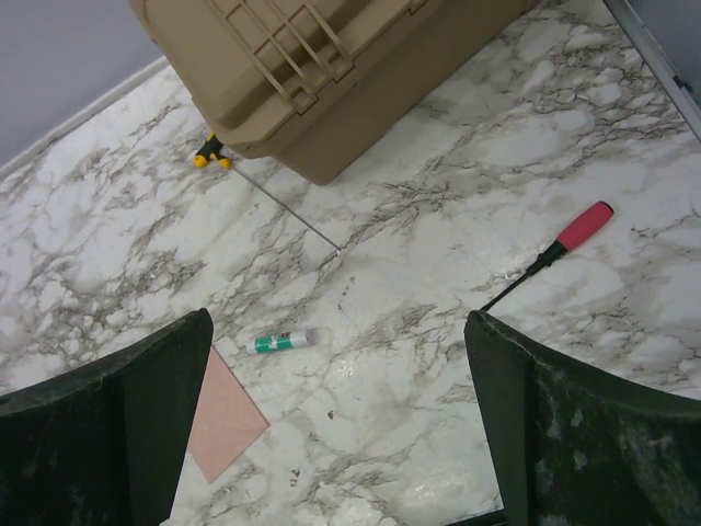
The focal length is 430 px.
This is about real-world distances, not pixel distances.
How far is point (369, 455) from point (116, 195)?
1.718 ft

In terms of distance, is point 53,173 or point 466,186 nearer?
point 466,186

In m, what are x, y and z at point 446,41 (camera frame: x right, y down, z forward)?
(0.093, -0.226, 0.427)

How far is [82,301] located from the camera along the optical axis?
0.64 m

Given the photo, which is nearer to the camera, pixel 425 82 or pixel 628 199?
pixel 628 199

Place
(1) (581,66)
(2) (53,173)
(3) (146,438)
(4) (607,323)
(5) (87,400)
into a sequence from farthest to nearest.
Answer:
(2) (53,173)
(1) (581,66)
(4) (607,323)
(3) (146,438)
(5) (87,400)

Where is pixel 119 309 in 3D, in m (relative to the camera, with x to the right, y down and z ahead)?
(-0.336, 0.062, 0.612)

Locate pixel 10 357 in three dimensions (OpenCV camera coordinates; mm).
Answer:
(-544, 145, 671)

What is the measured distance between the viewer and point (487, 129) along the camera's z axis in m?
0.48

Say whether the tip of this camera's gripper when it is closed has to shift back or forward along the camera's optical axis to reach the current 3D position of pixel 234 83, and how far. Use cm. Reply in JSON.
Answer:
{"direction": "forward", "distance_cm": 18.0}

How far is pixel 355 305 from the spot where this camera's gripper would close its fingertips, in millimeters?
348

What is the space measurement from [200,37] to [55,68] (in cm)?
43.8

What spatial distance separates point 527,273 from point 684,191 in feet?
0.53

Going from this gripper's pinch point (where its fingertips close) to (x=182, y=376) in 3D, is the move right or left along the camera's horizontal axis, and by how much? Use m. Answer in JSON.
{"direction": "left", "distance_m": 0.044}

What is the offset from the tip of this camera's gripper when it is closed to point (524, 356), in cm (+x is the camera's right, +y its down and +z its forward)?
(4.5, 0.1, -5.0)

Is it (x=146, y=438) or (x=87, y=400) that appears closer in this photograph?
(x=87, y=400)

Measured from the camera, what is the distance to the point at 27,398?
0.257ft

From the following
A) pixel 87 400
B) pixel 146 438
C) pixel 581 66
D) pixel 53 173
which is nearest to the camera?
pixel 87 400

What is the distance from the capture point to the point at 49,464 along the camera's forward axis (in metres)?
0.07

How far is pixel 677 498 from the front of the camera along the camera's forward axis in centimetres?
5.6

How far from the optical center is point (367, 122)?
463mm

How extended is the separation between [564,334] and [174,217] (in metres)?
0.51

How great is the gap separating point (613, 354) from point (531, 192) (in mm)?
178

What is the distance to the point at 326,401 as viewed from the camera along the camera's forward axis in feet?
1.61

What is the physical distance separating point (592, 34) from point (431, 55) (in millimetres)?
182

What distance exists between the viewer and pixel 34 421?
0.07m

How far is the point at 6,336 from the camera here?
0.68 meters
